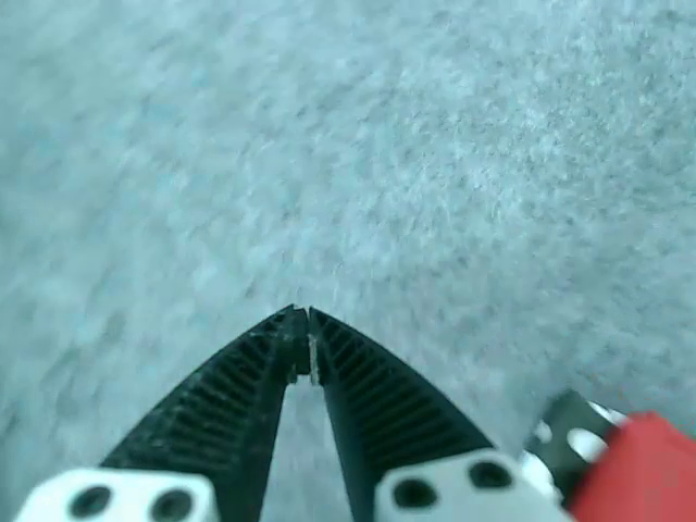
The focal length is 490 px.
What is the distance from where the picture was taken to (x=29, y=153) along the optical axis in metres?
0.148

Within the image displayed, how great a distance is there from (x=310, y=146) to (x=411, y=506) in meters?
0.109

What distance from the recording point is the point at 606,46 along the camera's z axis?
0.156 meters

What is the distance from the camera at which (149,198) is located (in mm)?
154

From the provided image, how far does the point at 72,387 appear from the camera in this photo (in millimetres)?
165

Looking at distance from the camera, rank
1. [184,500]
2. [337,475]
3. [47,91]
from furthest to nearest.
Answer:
[337,475], [47,91], [184,500]

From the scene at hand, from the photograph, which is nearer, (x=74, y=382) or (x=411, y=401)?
(x=411, y=401)

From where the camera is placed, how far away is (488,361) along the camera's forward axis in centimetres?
17.4

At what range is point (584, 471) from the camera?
0.160 meters

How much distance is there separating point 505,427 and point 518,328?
38 mm

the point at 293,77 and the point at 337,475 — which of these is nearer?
the point at 293,77

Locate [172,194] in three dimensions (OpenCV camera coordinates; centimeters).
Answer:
(-5.3, -1.9, 15.5)

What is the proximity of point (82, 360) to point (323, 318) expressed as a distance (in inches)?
3.50

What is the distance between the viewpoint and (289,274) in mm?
162

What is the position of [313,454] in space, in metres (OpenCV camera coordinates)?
(-0.010, 0.071, 0.177)

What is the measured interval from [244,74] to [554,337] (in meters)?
0.136

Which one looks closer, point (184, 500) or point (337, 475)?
point (184, 500)

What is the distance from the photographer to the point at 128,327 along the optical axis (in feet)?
0.532

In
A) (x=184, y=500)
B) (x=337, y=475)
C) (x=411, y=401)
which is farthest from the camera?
(x=337, y=475)

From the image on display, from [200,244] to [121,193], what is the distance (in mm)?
28

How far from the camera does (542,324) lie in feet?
0.569

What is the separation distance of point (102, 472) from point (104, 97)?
0.372 ft

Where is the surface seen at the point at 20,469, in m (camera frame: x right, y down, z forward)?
(-0.111, 0.074, 0.170)
